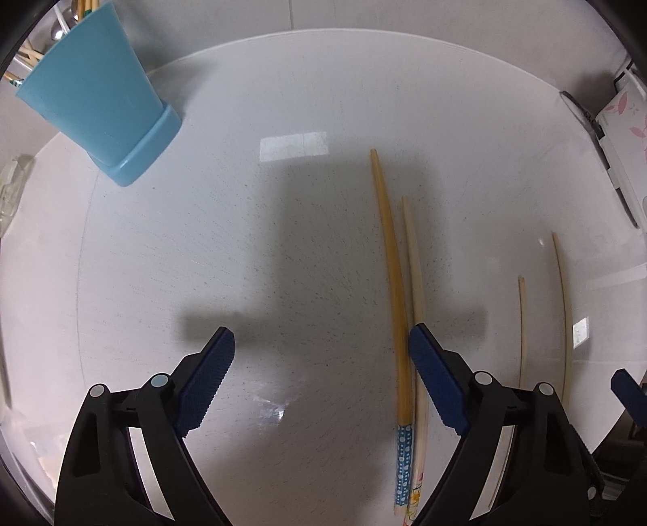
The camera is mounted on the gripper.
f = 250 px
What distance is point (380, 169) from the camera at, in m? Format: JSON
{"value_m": 0.144}
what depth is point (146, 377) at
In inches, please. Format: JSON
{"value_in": 4.7}
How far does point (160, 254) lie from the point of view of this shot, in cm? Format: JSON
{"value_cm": 13.5}
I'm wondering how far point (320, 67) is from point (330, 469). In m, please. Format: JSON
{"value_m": 0.298}
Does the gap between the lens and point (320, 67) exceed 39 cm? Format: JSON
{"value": false}
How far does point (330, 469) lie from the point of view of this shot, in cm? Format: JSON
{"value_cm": 10.8}
